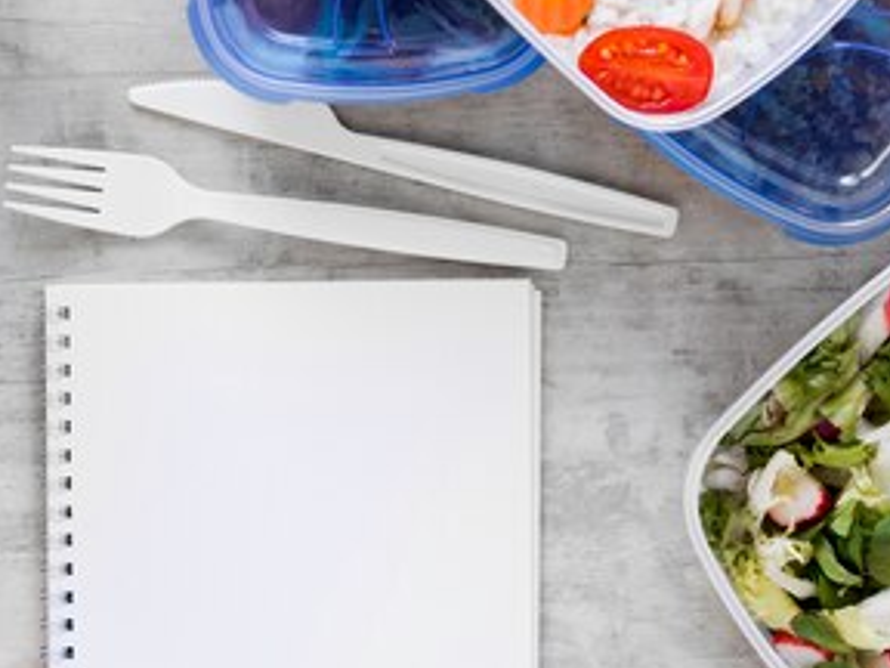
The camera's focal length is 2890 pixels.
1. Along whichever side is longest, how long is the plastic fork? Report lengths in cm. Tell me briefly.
Physically, the plastic fork is about 17.2 centimetres in length.
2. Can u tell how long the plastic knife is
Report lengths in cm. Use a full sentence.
At full length, the plastic knife measures close to 17.2 centimetres.
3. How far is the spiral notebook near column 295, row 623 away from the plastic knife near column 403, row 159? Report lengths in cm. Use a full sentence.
A straight line from the spiral notebook near column 295, row 623 to the plastic knife near column 403, row 159 would be 14.8 centimetres long.
